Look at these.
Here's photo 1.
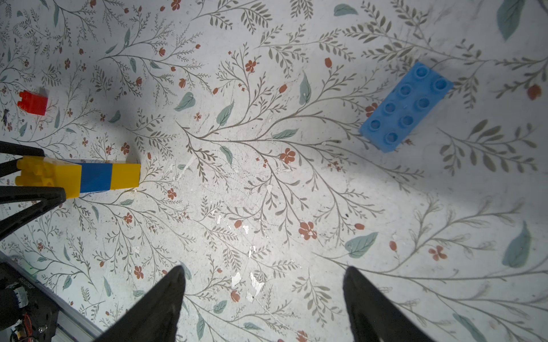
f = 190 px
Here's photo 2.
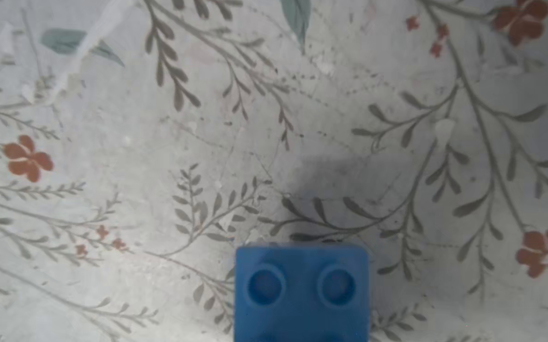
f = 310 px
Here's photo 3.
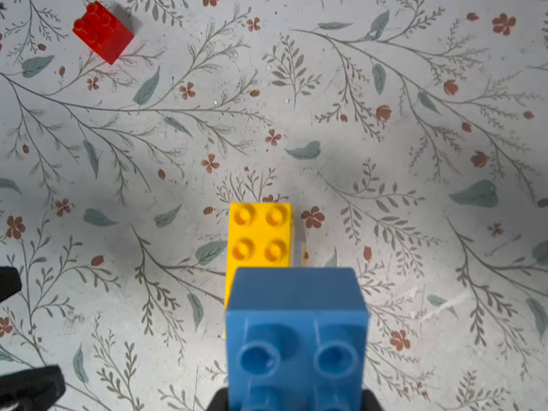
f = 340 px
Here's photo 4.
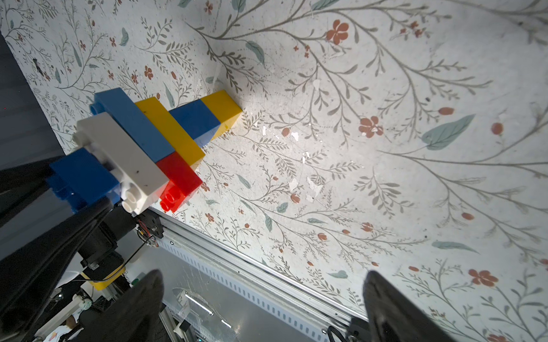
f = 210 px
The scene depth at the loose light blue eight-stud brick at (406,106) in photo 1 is 157mm.
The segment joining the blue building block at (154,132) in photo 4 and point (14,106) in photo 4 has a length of 637mm.
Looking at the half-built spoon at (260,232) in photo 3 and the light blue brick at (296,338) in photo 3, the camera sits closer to the light blue brick.
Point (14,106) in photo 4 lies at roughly 476mm from the camera.
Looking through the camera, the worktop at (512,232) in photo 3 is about 234mm away.
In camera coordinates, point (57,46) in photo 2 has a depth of 105mm.
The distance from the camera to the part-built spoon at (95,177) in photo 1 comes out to 219mm.
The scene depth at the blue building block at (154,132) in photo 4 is 150mm.
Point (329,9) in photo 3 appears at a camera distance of 282mm.
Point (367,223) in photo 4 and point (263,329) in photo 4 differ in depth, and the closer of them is point (367,223) in photo 4.
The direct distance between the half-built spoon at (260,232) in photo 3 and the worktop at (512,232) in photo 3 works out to 194mm.
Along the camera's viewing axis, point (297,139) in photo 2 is 104mm out.
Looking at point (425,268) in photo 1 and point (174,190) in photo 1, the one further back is point (174,190) in photo 1.
